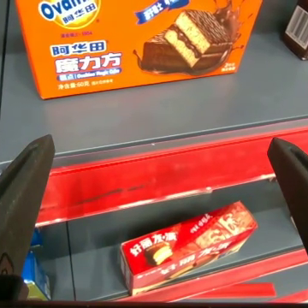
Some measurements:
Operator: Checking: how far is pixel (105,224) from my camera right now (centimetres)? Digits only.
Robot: 58.9
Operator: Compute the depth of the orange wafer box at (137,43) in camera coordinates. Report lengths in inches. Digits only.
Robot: 8.4
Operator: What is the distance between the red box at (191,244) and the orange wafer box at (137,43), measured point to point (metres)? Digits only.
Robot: 0.361
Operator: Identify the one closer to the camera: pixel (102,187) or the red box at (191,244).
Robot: pixel (102,187)
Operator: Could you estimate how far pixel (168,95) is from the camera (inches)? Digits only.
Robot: 9.4
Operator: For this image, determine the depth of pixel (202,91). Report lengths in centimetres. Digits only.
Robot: 24.7
